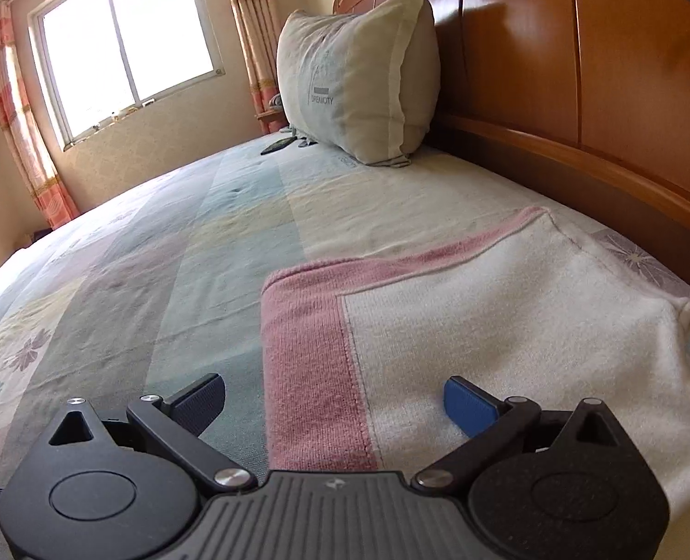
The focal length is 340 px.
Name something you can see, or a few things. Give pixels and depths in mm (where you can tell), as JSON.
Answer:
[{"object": "dark remote", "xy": [278, 145]}, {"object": "folded pink-and-white garment", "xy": [462, 333], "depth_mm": 171}, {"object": "window", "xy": [126, 52]}, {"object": "wooden headboard", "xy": [577, 98], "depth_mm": 302}, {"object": "pillow", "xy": [361, 80], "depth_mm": 537}]

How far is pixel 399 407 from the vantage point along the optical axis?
144 mm

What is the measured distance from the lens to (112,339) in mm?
333

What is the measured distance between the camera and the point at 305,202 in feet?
1.724

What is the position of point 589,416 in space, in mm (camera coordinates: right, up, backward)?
(68, -36, -71)

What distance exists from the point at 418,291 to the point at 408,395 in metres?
0.081

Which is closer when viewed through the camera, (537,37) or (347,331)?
(347,331)

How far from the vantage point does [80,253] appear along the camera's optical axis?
0.675 meters

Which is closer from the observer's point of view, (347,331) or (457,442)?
(457,442)

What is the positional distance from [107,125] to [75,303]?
234.3 centimetres

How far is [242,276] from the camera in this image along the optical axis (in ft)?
1.247

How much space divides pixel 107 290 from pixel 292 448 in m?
0.469

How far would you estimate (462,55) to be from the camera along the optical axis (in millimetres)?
489

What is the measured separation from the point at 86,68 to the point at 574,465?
313.0cm

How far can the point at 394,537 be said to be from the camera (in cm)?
4.1

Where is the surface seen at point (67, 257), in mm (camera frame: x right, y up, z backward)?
(-741, 72, -697)

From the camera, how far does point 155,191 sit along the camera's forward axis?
1051 millimetres

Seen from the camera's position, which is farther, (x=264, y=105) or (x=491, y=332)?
(x=264, y=105)
